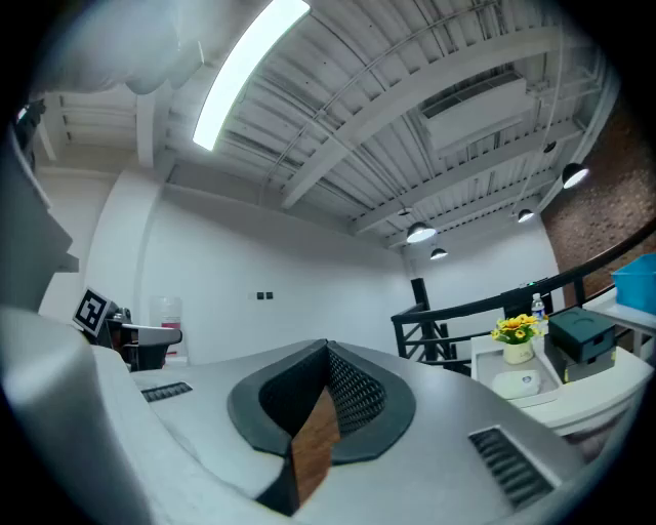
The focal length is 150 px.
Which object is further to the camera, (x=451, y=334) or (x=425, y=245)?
(x=425, y=245)

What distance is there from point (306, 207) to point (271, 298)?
6.565ft

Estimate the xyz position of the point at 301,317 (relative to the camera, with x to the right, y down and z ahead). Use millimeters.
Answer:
(-334, 802, 2265)

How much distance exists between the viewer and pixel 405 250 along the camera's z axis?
5.167 m

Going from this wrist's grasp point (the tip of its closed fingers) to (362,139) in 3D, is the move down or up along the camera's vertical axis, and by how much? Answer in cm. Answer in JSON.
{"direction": "up", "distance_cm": 173.9}

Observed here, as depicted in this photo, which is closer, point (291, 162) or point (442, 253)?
point (291, 162)

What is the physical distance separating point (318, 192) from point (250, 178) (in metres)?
1.331

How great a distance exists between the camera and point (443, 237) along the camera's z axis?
4.244m

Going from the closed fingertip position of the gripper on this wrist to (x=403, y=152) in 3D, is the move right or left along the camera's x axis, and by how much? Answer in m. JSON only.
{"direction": "right", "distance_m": 1.440}

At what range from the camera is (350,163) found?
2.444 meters

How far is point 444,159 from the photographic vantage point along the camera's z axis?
2.281 m

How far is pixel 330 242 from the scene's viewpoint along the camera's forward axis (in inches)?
125.60

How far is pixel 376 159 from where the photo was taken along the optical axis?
2.389 metres

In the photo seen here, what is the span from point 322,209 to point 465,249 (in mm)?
4439

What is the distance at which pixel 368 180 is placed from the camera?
9.502 ft

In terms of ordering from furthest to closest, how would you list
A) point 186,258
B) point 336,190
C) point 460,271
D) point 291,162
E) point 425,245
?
1. point 425,245
2. point 460,271
3. point 336,190
4. point 291,162
5. point 186,258

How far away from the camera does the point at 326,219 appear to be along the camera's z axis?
3374 millimetres

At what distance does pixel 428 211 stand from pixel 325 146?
348.7cm

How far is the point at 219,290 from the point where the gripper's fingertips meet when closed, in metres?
2.067

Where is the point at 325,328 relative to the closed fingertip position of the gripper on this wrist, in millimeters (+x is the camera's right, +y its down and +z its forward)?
(34, 1008, 2342)

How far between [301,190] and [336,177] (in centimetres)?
81.0

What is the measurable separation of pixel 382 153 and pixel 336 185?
1.066 m

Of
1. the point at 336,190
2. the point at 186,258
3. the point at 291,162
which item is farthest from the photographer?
the point at 336,190

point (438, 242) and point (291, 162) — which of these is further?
point (438, 242)

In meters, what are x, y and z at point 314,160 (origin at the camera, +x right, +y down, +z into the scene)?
(-0.150, -1.630, 2.142)

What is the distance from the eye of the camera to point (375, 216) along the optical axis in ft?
12.211

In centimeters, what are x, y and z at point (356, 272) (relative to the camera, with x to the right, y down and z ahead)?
(72.2, 16.9, 339.4)
